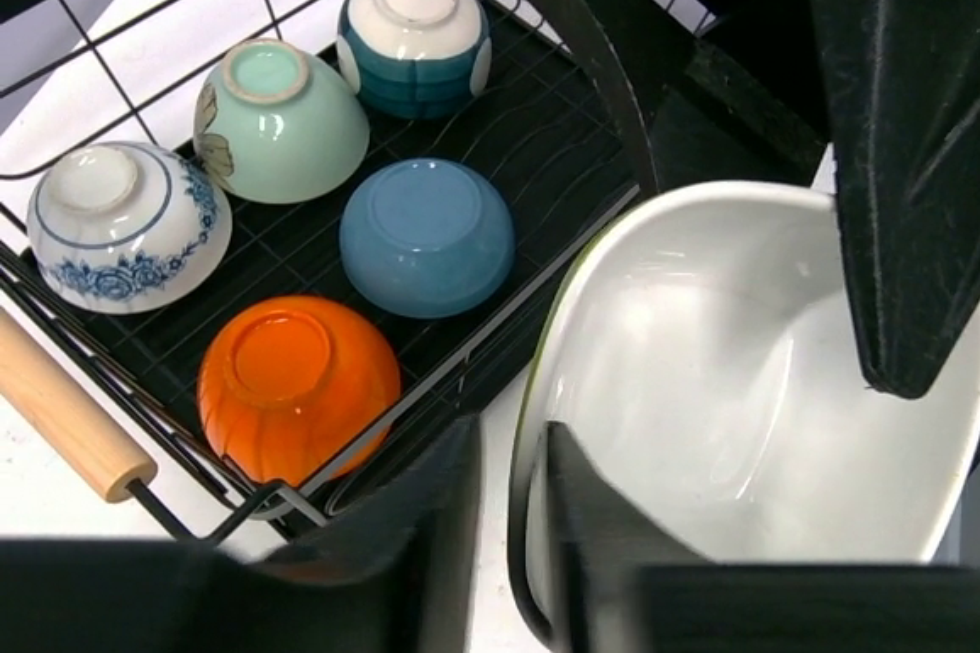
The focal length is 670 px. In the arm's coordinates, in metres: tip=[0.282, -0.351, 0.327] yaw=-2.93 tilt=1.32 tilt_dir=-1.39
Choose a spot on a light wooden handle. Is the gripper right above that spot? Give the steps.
Light wooden handle: at (39, 389)
Where the gripper would land: (513, 434)
Gap right in the image ~ -0.152 m
Gap up in the image ~ 0.033 m
Image right, in the arm's axes = (cos(yaw), sin(yaw)) = (cos(-2.93), sin(-2.93)) = (-0.978, -0.210)
Image up, in the arm's axes = (-sin(yaw), cos(yaw)) = (0.210, -0.978)
Move = gap right * image right + gap up * image up = -0.152 * (-0.978, -0.210) + 0.033 * (0.210, -0.978) = (0.156, 0.000) m
Goal = tip + move = (0.282, -0.351) + (0.156, 0.000) = (0.438, -0.351) m
Length of the move = sqrt(0.156**2 + 0.000**2) = 0.156 m
Lined up (within 0.02 m)? 0.156 >= 0.02, so no
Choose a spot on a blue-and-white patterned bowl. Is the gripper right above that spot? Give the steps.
Blue-and-white patterned bowl: at (129, 224)
Where the gripper would land: (513, 434)
Gap right in the image ~ -0.217 m
Gap up in the image ~ 0.182 m
Image right, in the arm's axes = (cos(yaw), sin(yaw)) = (cos(-2.93), sin(-2.93)) = (-0.978, -0.210)
Image up, in the arm's axes = (-sin(yaw), cos(yaw)) = (0.210, -0.978)
Move = gap right * image right + gap up * image up = -0.217 * (-0.978, -0.210) + 0.182 * (0.210, -0.978) = (0.250, -0.132) m
Goal = tip + move = (0.282, -0.351) + (0.250, -0.132) = (0.532, -0.483) m
Length of the move = sqrt(0.250**2 + (-0.132)**2) = 0.283 m
Lined up (within 0.02 m)? 0.283 >= 0.02, so no
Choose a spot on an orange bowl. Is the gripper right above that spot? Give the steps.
Orange bowl: at (299, 372)
Where the gripper would land: (513, 434)
Gap right in the image ~ -0.106 m
Gap up in the image ~ 0.094 m
Image right, in the arm's axes = (cos(yaw), sin(yaw)) = (cos(-2.93), sin(-2.93)) = (-0.978, -0.210)
Image up, in the arm's axes = (-sin(yaw), cos(yaw)) = (0.210, -0.978)
Move = gap right * image right + gap up * image up = -0.106 * (-0.978, -0.210) + 0.094 * (0.210, -0.978) = (0.123, -0.070) m
Goal = tip + move = (0.282, -0.351) + (0.123, -0.070) = (0.405, -0.421) m
Length of the move = sqrt(0.123**2 + (-0.070)**2) = 0.142 m
Lined up (within 0.02 m)? 0.142 >= 0.02, so no
